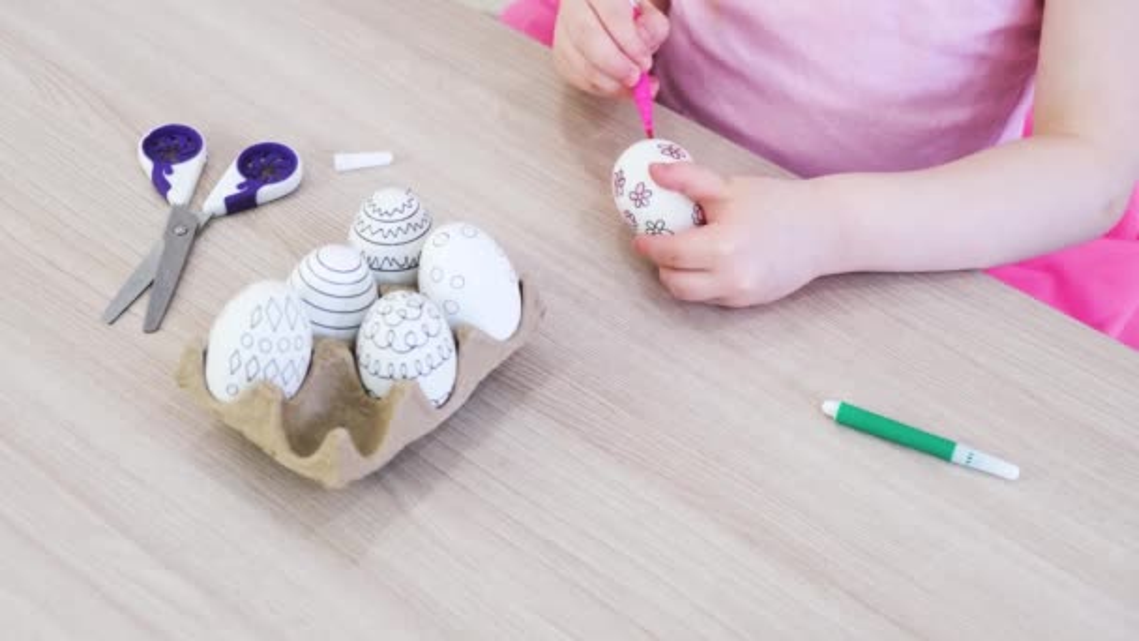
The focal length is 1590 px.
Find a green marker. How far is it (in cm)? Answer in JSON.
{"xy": [918, 439], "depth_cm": 74.1}
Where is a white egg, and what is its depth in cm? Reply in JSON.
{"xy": [471, 280], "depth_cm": 72.6}
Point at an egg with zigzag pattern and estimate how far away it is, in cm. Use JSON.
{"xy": [392, 235], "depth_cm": 75.3}
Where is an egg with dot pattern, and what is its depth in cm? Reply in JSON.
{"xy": [259, 342], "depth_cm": 68.9}
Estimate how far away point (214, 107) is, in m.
0.86
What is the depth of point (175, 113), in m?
0.85
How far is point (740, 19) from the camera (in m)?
1.01
